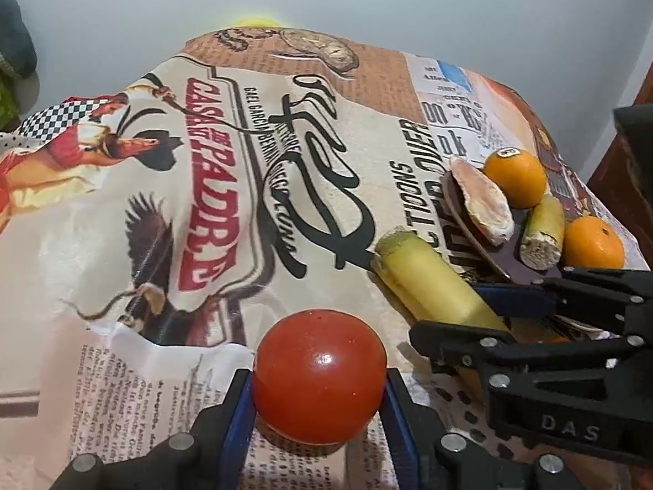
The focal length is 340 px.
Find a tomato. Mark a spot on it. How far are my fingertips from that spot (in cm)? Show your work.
Where the fingertips would meet: at (319, 379), depth ≈ 13.1 cm
Tomato: at (319, 362), depth ≈ 10.0 cm
Ahead = object depth − fingertip depth = 10.0 − 13.1 = -3.1 cm
Right of the fingertips ≈ 0.0 cm
Down from the fingertips ≈ -1.3 cm
Straight-line distance = √(ahead² + right² + down²) = √((-3.1)² + 0.0² + (-1.3)²) = 3.4 cm
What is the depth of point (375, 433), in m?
0.142
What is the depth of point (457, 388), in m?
0.162
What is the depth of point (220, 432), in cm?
8.2
